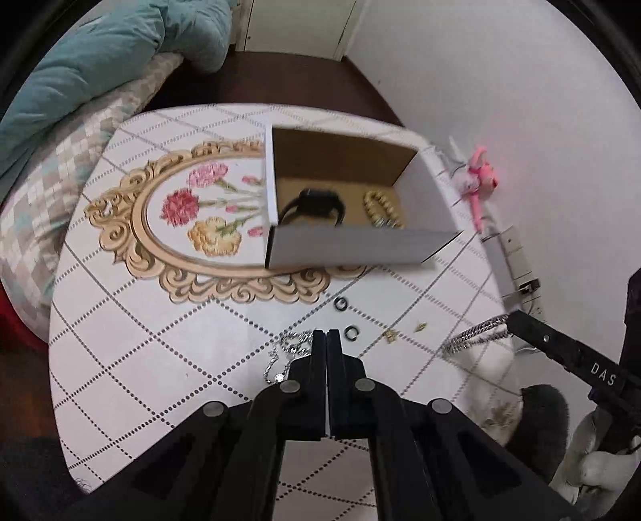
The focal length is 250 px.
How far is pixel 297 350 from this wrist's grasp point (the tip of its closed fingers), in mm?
76

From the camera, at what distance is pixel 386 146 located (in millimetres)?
245

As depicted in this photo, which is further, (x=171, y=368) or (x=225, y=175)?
(x=225, y=175)

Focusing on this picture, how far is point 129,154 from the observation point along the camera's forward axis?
0.223m

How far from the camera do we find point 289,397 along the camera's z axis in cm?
7.2

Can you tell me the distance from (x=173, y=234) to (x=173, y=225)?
1.0 centimetres

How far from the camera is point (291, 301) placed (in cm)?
21.3

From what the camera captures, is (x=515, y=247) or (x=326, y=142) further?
(x=515, y=247)

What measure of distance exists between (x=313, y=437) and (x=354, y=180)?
0.282 metres

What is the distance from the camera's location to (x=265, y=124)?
301 mm

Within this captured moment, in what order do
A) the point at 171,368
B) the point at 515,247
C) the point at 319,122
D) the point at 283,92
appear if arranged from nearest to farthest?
1. the point at 171,368
2. the point at 319,122
3. the point at 515,247
4. the point at 283,92

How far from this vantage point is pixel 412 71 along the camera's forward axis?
3.047 ft

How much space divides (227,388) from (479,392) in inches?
10.84

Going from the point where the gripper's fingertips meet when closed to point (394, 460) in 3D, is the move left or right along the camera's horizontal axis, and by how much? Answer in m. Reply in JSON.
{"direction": "right", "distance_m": 0.018}

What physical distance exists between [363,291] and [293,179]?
0.148m

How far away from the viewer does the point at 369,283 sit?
0.242m

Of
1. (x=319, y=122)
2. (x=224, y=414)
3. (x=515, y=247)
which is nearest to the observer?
(x=224, y=414)

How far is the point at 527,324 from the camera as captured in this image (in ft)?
0.450

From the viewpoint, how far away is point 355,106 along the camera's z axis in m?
1.243

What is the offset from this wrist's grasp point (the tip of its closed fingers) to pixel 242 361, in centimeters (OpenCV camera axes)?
(-6.4, 3.7, 5.1)

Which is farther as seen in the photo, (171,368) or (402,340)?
(402,340)

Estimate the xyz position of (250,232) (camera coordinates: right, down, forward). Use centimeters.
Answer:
(-7.0, -3.9, 22.9)

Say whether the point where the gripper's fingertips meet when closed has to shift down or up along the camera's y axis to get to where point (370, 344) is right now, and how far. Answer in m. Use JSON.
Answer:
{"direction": "down", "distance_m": 0.031}

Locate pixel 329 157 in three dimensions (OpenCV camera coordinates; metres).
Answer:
(0.007, -0.126, 0.249)

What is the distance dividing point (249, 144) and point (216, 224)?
130mm

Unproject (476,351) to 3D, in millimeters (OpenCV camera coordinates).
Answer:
(186, 96, 247)

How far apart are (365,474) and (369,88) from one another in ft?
6.269
